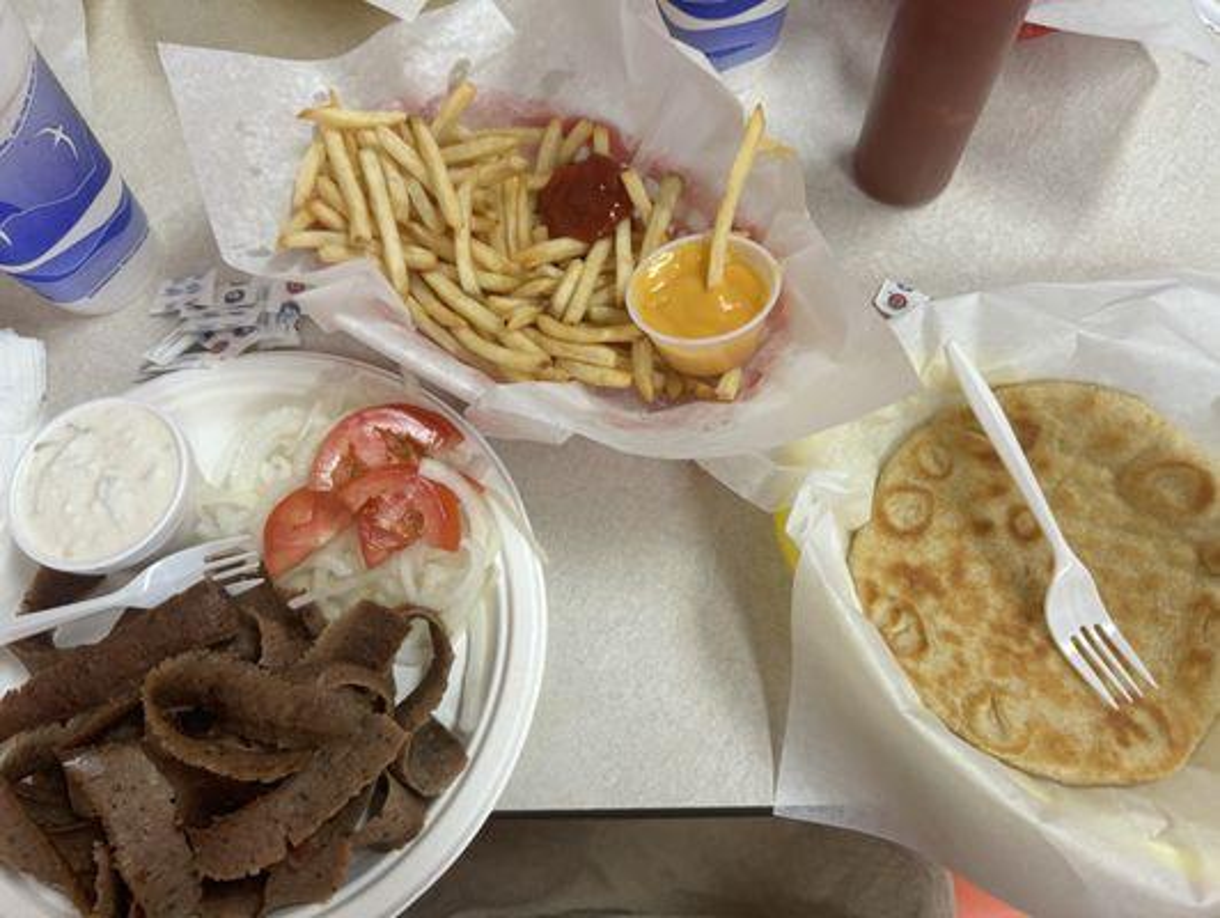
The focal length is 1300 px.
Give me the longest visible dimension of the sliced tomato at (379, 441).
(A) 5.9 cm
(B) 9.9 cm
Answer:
(A) 5.9 cm
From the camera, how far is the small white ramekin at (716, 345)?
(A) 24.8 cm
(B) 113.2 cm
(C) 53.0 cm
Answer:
(C) 53.0 cm
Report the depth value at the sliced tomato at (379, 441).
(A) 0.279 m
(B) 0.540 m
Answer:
(B) 0.540 m
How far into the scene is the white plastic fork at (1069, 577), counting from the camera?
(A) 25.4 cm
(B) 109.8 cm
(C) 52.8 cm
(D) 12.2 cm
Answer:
(C) 52.8 cm
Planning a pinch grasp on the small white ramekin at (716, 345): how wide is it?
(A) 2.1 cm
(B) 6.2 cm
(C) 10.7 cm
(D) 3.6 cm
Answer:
(B) 6.2 cm
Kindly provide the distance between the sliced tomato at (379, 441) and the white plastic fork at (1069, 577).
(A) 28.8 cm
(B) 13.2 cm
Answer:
(A) 28.8 cm
